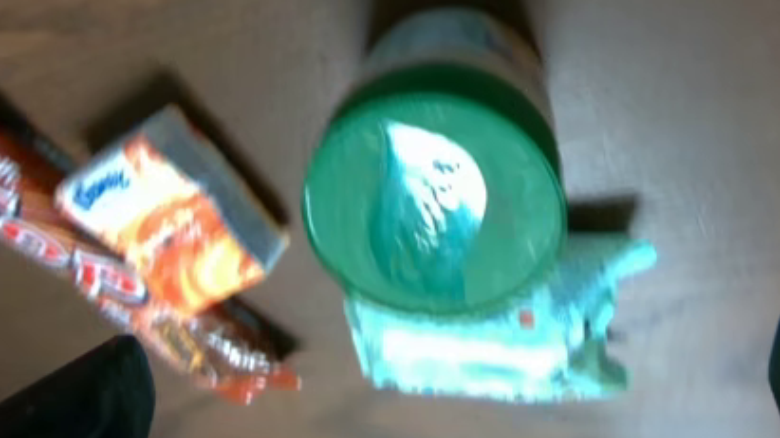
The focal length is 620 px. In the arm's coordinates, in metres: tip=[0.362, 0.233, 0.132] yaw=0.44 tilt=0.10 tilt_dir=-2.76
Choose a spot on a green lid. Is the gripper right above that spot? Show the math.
Green lid: pixel (433, 186)
Spot straight below the gripper: (471, 200)
Offset right in the image ≈ -0.009 m
Offset up in the image ≈ 0.002 m
Image right, in the arm's axes = (cos(yaw), sin(yaw)) = (cos(0.44), sin(0.44)) = (0.905, 0.426)
Image up, in the arm's axes = (-sin(yaw), cos(yaw)) = (-0.426, 0.905)
Move = offset right × image right + offset up × image up = -0.009 × (0.905, 0.426) + 0.002 × (-0.426, 0.905) = (-0.009, -0.002) m
New position = tip + move = (0.362, 0.233) + (-0.009, -0.002) = (0.353, 0.231) m
Length of the move = √((-0.009)² + (-0.002)²) = 0.009 m
Lined up (within 0.02 m)? 0.009 < 0.02, so yes
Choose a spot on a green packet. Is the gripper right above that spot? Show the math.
Green packet: pixel (524, 353)
Spot straight below the gripper: (471, 200)
Offset right in the image ≈ 0.018 m
Offset up in the image ≈ -0.095 m
Image right, in the arm's axes = (cos(yaw), sin(yaw)) = (cos(0.44), sin(0.44)) = (0.905, 0.426)
Image up, in the arm's axes = (-sin(yaw), cos(yaw)) = (-0.426, 0.905)
Move = offset right × image right + offset up × image up = 0.018 × (0.905, 0.426) + (-0.095) × (-0.426, 0.905) = (0.057, -0.078) m
New position = tip + move = (0.362, 0.233) + (0.057, -0.078) = (0.419, 0.155) m
Length of the move = √(0.057² + (-0.078)²) = 0.097 m
Lined up (within 0.02 m)? 0.097 ≥ 0.02, so no
